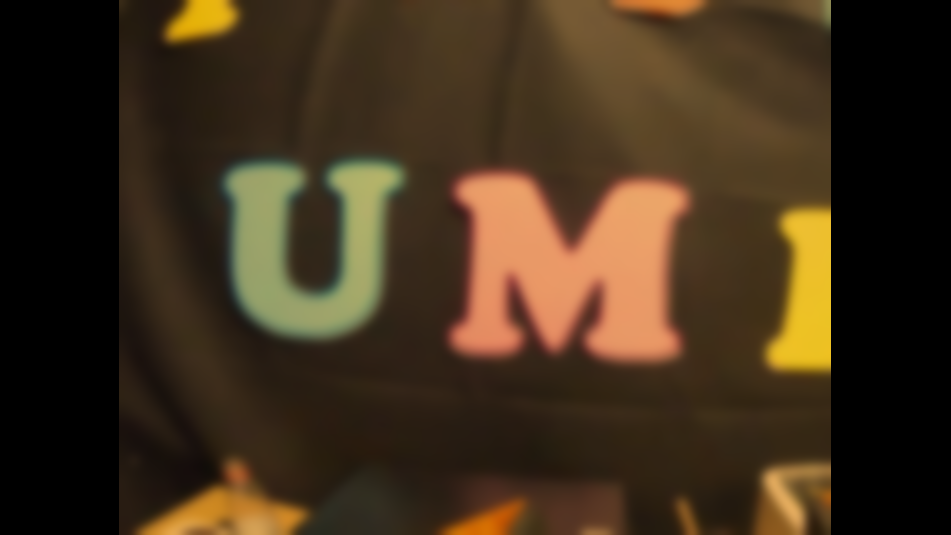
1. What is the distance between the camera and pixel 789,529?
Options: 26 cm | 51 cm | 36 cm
51 cm
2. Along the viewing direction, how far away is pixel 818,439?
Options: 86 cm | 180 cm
86 cm
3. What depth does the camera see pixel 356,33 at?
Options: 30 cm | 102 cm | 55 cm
102 cm
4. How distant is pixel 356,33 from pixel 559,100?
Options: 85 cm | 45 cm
45 cm
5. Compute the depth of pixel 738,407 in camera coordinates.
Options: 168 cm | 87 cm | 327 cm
87 cm
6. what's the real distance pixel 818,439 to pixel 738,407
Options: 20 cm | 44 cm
20 cm
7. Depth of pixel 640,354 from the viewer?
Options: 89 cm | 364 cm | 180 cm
89 cm
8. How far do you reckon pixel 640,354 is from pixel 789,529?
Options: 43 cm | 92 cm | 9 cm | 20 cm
43 cm
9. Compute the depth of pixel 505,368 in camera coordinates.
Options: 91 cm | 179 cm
91 cm
